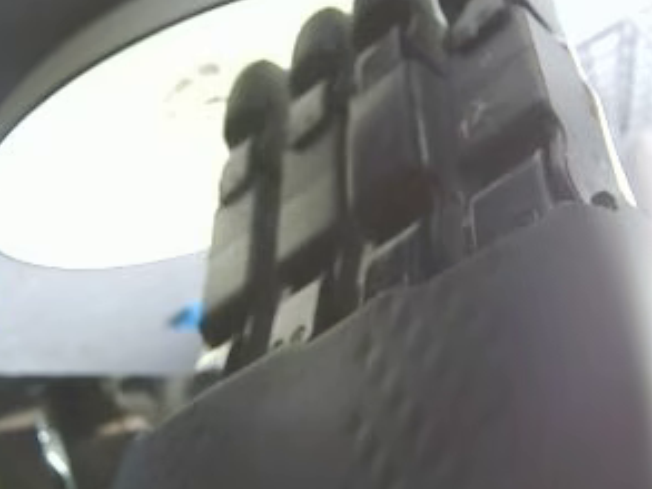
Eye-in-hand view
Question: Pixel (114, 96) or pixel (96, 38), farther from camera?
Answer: pixel (114, 96)

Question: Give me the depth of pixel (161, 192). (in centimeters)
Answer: 32.1

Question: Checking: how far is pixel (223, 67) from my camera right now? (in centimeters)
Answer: 25.0

